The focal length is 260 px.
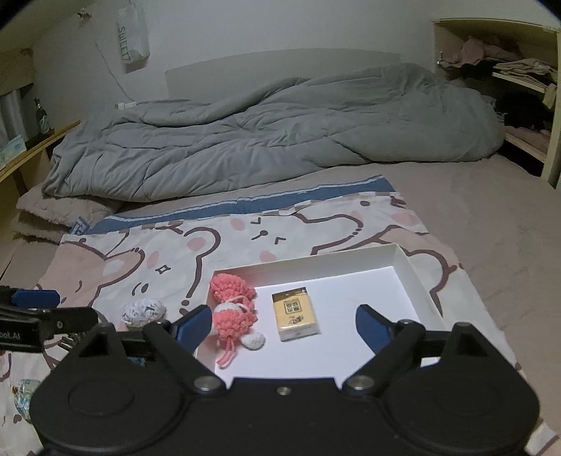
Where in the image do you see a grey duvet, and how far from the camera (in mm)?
(266,129), 846 mm

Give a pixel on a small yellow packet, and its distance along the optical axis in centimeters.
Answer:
[296, 314], 35.6 centimeters

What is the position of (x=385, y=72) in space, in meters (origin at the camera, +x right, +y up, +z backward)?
(0.421, 0.729, -0.881)

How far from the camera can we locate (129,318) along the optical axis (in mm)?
366

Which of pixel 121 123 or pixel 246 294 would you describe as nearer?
pixel 246 294

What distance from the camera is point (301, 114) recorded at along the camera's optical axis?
849 millimetres

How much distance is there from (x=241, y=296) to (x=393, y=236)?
1.007 feet

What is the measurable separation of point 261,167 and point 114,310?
55.6 centimetres

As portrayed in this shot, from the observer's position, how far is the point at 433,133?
757mm

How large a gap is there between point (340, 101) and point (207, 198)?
63.0cm

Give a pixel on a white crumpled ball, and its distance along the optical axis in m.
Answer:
(143, 310), 0.375 m

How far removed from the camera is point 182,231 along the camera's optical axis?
57.6 cm

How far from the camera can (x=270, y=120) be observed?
870 mm

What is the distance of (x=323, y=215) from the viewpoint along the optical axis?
0.570 m

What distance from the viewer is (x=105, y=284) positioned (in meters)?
0.474

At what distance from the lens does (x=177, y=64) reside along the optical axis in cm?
93.0

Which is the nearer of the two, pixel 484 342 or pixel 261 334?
pixel 484 342

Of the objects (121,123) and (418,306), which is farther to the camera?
(121,123)

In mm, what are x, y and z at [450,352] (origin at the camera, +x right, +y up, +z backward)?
(52, -34, -65)

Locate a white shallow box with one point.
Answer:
(414, 270)

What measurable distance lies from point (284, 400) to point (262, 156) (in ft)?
2.506
